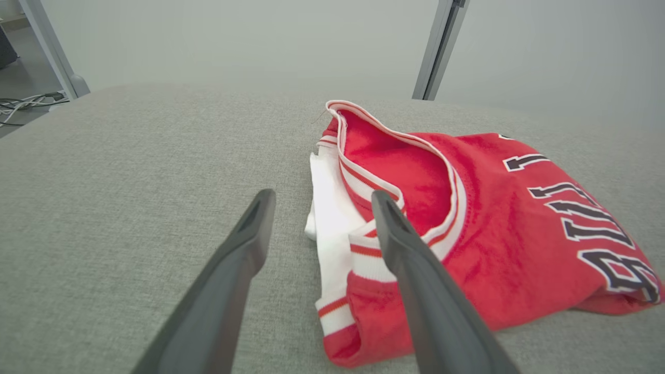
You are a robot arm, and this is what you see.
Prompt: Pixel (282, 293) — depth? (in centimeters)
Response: Roughly 14.9 centimeters from the viewpoint.

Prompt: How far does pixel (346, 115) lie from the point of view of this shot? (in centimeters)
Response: 21.0 centimeters or so.

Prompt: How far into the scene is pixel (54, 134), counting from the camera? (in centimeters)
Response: That's 26.6 centimeters.

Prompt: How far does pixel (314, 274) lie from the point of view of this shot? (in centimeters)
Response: 15.8 centimeters or so.

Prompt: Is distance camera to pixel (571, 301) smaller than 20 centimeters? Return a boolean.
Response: true

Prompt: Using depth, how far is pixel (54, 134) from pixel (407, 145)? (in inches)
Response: Roughly 14.7 inches in a straight line.

